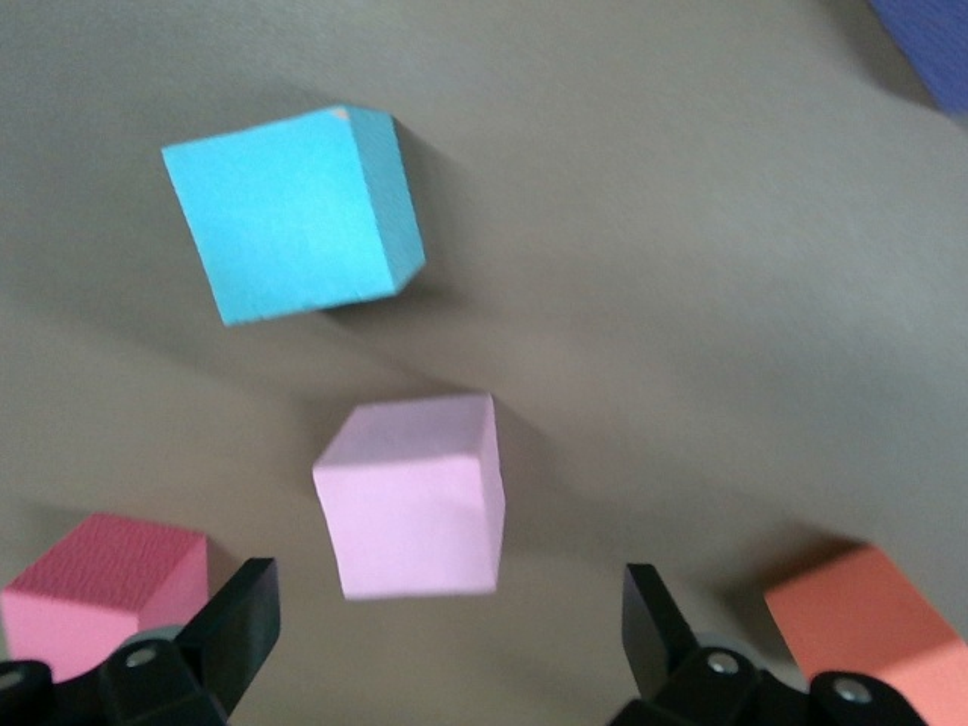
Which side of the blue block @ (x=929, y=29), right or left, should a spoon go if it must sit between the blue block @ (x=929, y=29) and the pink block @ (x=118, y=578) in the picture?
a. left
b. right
a
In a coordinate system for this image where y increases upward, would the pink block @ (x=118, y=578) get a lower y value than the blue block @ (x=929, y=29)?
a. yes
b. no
a
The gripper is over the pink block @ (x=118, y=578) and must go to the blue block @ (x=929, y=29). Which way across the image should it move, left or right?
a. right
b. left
a
